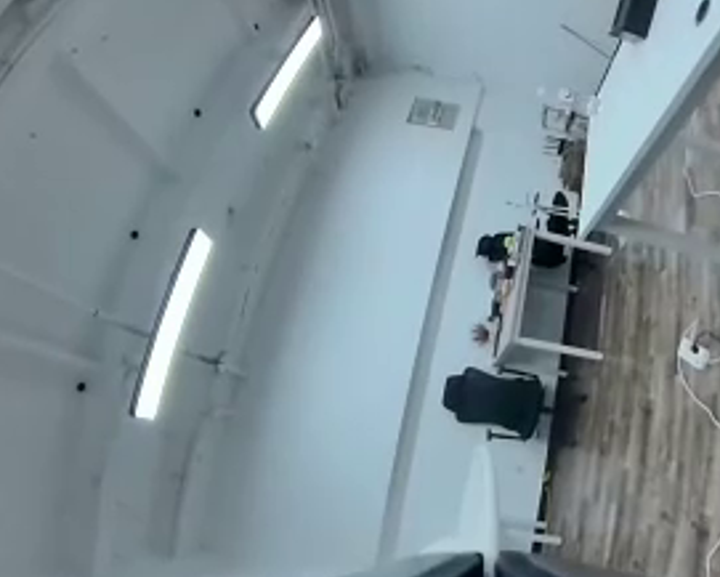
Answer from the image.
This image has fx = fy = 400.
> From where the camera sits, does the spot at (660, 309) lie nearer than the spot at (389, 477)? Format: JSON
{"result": true}
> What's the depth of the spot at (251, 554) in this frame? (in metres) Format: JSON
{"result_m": 3.18}
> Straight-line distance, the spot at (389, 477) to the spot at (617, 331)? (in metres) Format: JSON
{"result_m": 2.21}
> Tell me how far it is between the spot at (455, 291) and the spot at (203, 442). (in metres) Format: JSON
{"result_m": 2.64}
